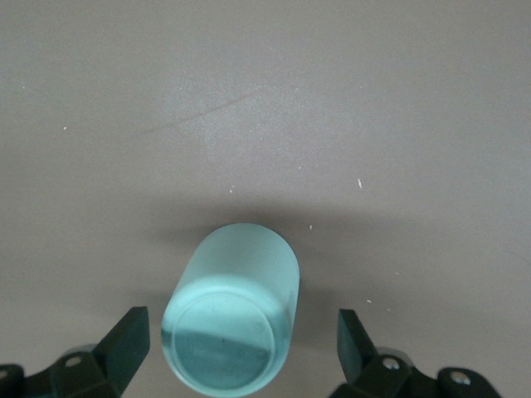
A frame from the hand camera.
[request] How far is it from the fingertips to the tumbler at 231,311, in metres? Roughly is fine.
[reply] 0.03 m
